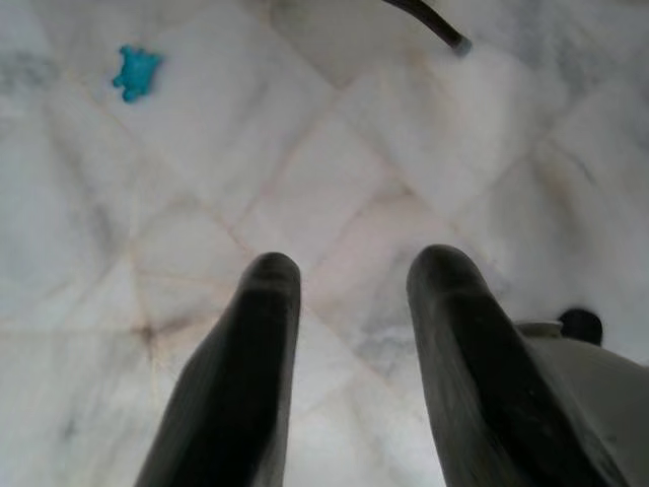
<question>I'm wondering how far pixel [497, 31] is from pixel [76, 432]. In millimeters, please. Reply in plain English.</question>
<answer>Measured point to point, pixel [76, 432] and pixel [497, 31] are 917 millimeters apart.</answer>
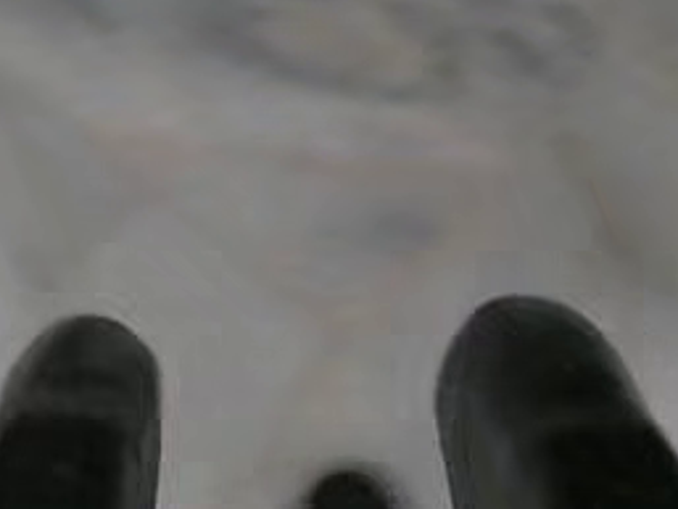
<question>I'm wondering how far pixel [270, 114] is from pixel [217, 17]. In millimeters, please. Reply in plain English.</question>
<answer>Measured point to point, pixel [217, 17] and pixel [270, 114] are 67 millimeters apart.</answer>
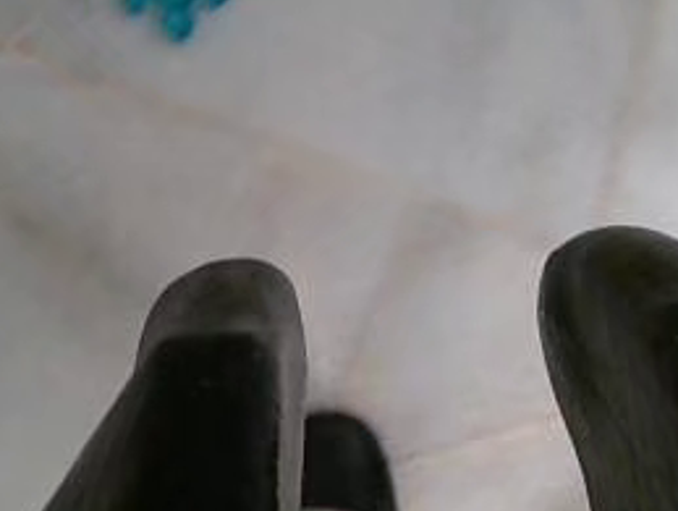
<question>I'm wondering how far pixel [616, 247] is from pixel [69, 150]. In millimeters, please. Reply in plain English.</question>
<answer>Measured point to point, pixel [69, 150] and pixel [616, 247] are 568 millimeters apart.</answer>
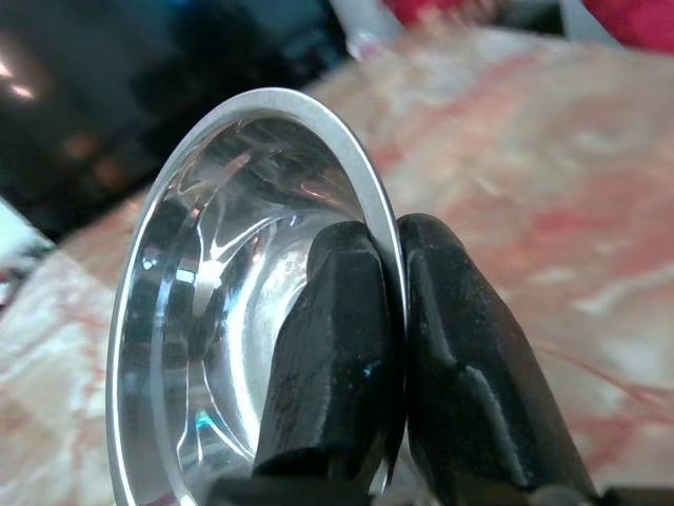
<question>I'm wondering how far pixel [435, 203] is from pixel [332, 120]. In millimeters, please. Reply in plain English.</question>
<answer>Measured point to point, pixel [332, 120] and pixel [435, 203] are 272 millimeters apart.</answer>
